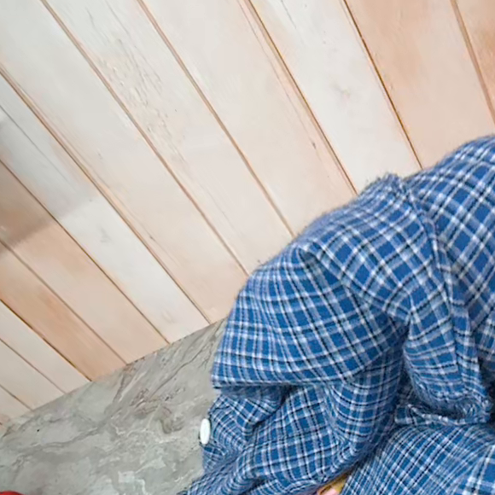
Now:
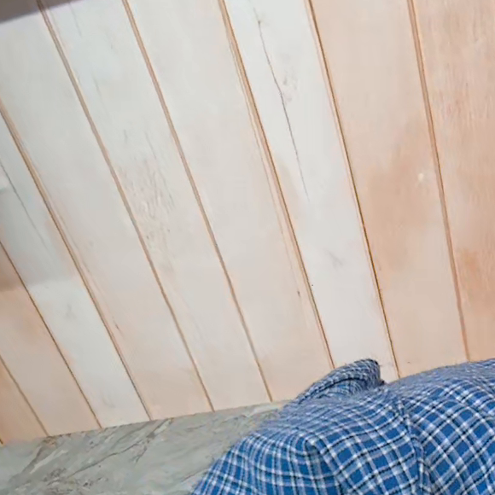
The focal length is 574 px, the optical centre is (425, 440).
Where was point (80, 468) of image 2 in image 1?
[159, 385]
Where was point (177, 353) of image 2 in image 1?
[215, 249]
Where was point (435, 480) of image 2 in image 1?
[456, 257]
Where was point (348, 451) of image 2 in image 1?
[347, 248]
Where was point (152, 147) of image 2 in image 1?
[119, 20]
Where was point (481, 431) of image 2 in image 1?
out of view
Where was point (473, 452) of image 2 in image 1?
out of view
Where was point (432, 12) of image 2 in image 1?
out of view
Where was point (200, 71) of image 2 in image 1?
out of view
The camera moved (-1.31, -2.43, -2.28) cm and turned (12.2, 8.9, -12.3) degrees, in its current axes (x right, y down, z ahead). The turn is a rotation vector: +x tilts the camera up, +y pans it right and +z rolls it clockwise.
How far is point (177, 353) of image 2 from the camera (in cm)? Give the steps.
Same point in image 1: (215, 249)
Lens distortion: small, but non-square pixels can throw off triangulation
Depth by eye: about 58.6 cm
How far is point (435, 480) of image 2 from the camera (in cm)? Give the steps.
Same point in image 1: (456, 257)
Lens distortion: small, but non-square pixels can throw off triangulation
Depth by eye: about 18.4 cm
